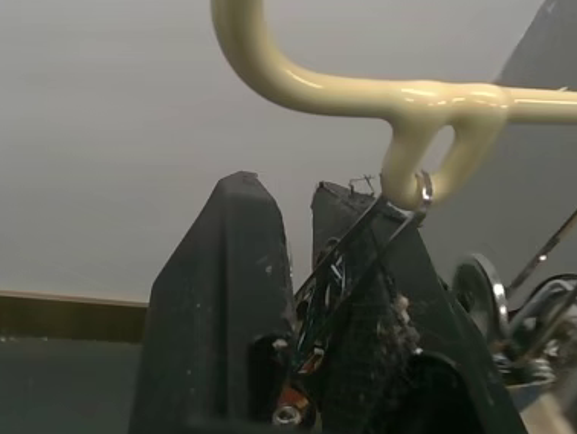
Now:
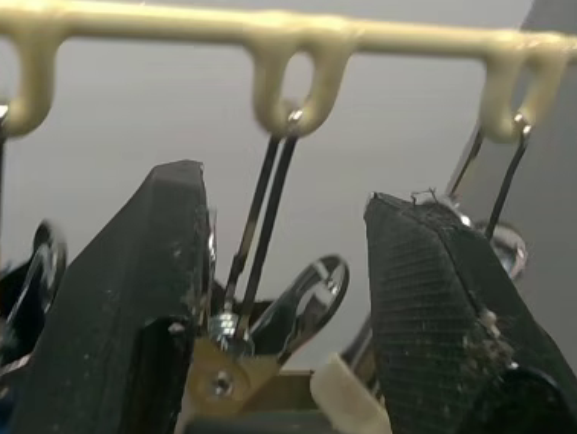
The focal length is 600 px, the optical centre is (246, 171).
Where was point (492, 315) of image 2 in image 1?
on the gripper
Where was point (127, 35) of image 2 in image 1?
moved
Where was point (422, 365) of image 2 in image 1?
on the gripper
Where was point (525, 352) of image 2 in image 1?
on the gripper
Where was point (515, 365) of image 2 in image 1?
on the gripper
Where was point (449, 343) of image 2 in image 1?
on the gripper
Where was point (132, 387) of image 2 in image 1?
on the gripper
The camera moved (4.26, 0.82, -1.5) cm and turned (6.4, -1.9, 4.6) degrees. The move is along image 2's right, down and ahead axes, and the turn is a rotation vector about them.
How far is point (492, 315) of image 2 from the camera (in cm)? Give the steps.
Match in image 1: it moves with the camera, so can't triangulate
Depth by eye: about 6.8 cm
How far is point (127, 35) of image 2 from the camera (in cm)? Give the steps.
Match in image 1: it moved, so can't triangulate
Depth by eye: about 12.1 cm
